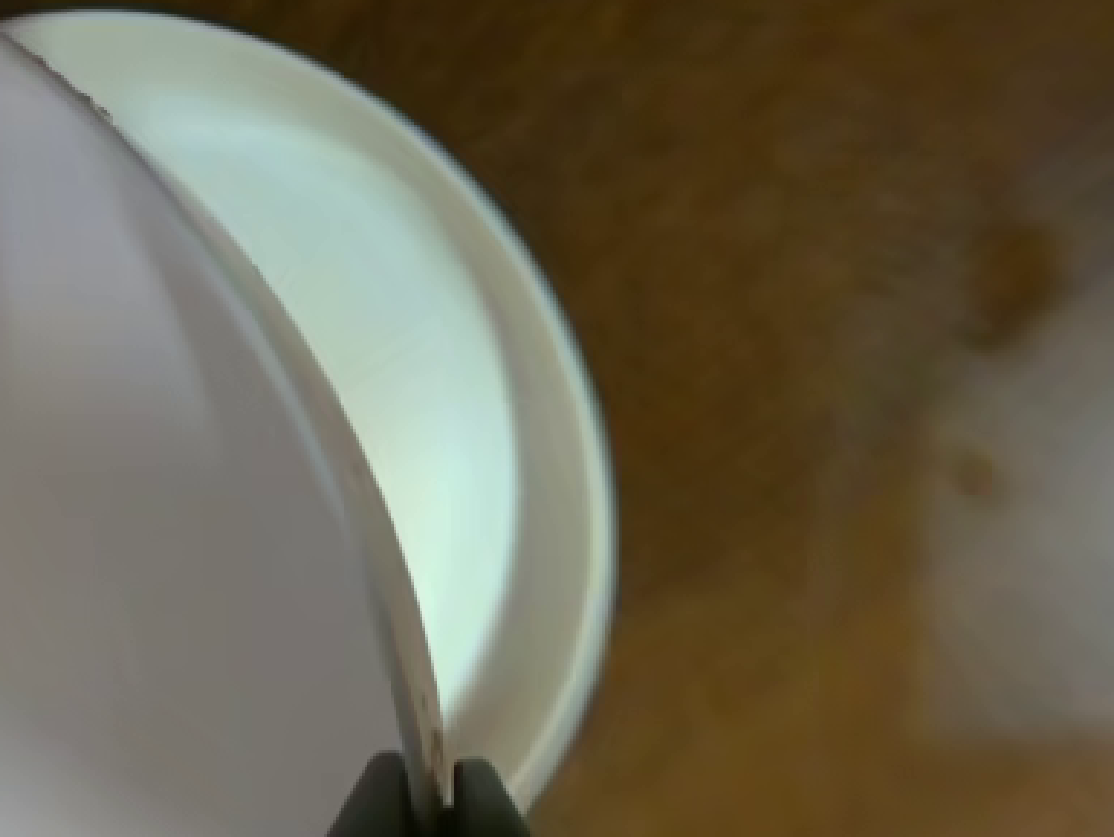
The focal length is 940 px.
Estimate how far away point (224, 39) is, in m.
0.175
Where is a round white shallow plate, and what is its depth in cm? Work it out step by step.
Pixel: (368, 230)
Edges: (192, 20), (595, 673)
Span in pixels = sqrt((595 - 192)^2 + (673 - 20)^2) = 767 px
Actual span: about 15.0 cm
Distance from the camera = focal length * actual span / span in pixels = 940 * 15.0 / 767 = 18.4 cm
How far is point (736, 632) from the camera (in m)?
0.191
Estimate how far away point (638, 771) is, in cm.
20.0
